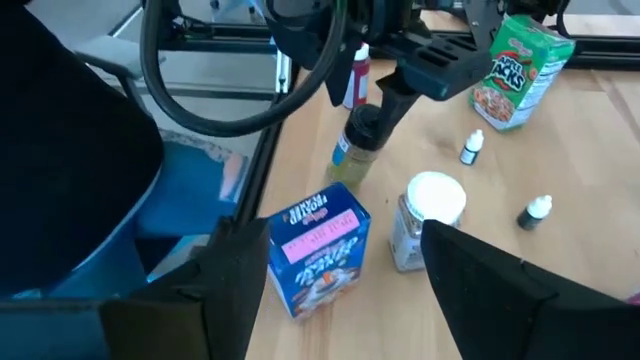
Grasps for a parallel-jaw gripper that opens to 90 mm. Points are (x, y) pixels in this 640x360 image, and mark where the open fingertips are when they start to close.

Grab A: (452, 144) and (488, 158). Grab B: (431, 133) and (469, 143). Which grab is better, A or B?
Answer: A

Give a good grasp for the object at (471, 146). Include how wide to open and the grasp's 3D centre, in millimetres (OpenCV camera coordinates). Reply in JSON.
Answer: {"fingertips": [[449, 156], [490, 146]], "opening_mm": 57, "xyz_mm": [188, -34, 400]}

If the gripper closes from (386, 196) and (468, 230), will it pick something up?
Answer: Yes

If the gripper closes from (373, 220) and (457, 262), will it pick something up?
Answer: No

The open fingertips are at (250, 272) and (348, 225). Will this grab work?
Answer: No

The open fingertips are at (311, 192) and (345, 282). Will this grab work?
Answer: Yes

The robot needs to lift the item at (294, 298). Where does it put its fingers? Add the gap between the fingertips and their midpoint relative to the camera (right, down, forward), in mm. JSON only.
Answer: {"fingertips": [[264, 274], [375, 230]], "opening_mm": 87, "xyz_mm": [3, 53, 236]}

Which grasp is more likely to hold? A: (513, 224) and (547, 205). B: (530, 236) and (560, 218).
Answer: A

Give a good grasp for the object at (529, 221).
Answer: [[508, 221], [554, 209]]

